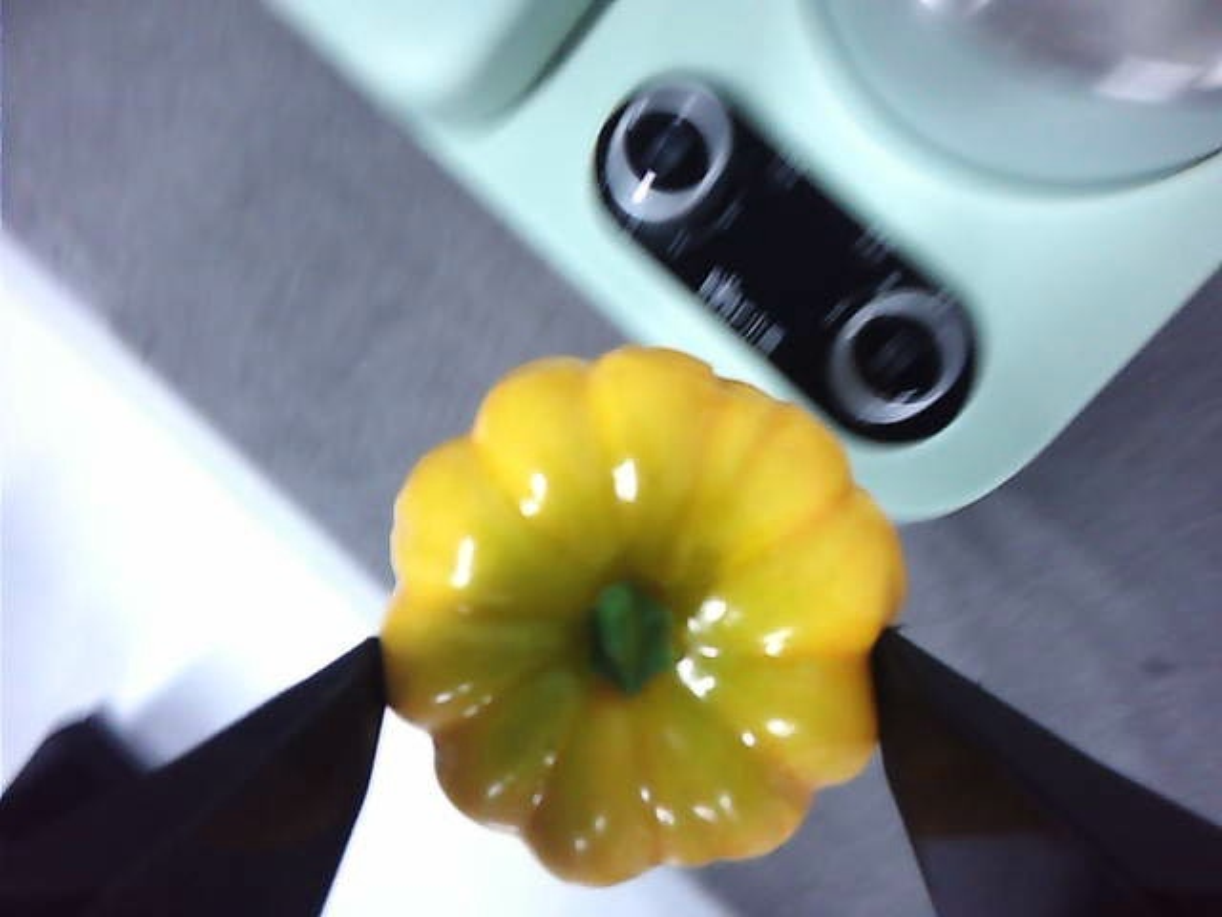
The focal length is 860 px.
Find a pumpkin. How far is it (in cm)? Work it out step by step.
Position in the image: (642, 606)
Endpoints: (615, 882), (668, 350)
Apparent size = √((668 − 615)² + (882 − 350)²) = 535 px
Real size ≈ 6.9 cm
Distance = focal length × real size / apparent size = 860 × 6.9 / 535 = 11.1 cm
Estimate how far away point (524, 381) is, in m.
0.117
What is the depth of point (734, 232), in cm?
25.8
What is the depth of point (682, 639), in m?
0.116
